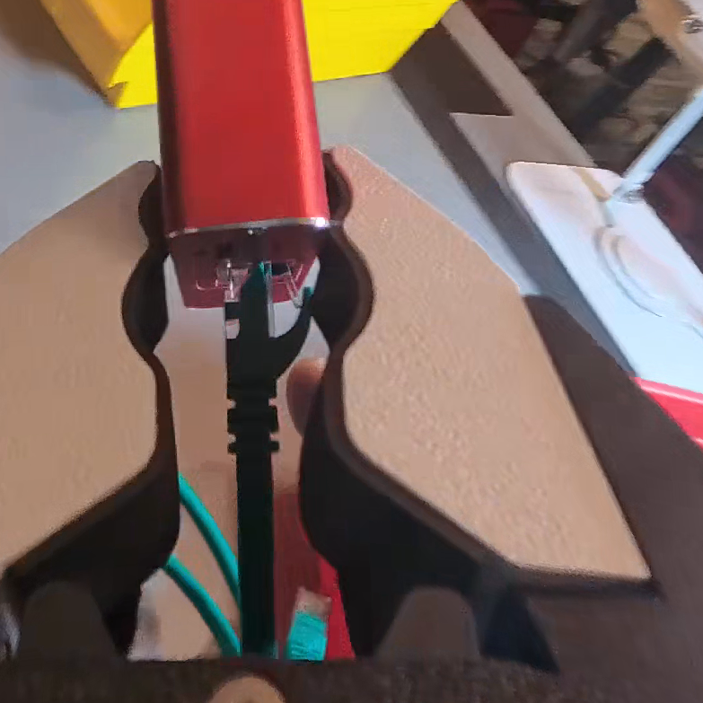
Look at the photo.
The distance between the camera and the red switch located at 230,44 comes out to 3.8 in.
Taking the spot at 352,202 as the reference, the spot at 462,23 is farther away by 23.5 in.
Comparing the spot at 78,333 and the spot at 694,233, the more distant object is the spot at 694,233.
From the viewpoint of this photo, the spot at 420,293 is 3.8 in away.
